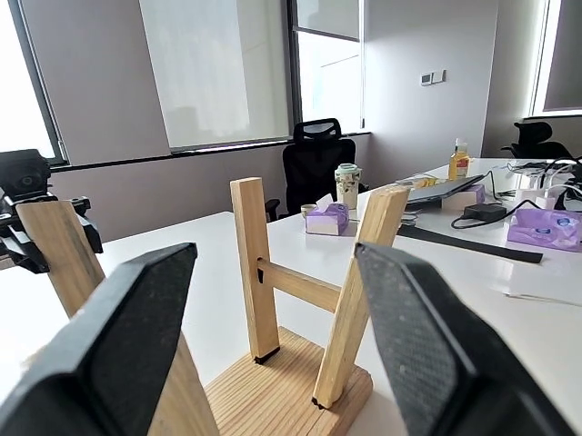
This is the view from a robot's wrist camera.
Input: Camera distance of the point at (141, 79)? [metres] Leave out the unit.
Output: 1.307
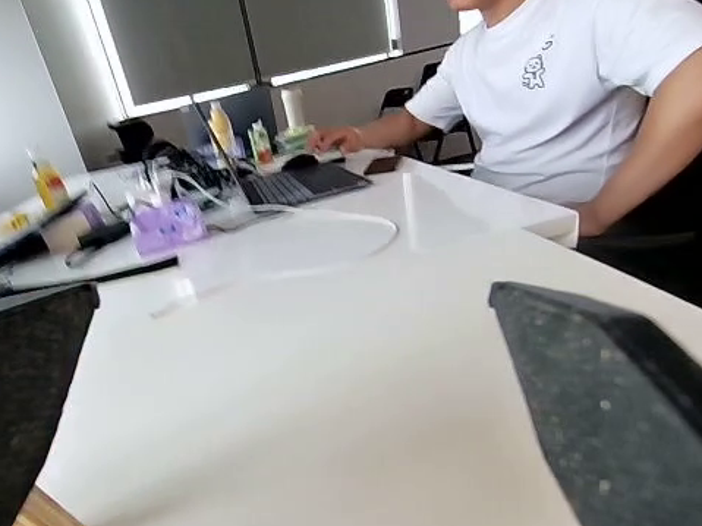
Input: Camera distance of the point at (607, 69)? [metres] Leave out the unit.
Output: 0.763
